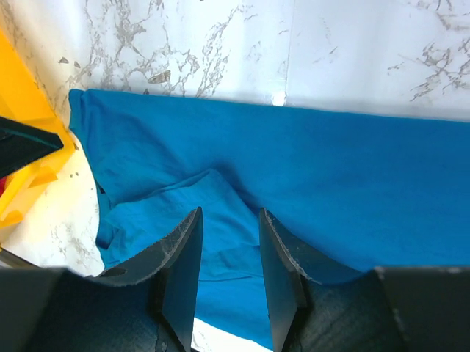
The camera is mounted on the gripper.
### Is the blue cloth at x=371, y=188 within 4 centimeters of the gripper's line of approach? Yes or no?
no

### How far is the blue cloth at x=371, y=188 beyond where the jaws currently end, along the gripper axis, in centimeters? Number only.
3.7

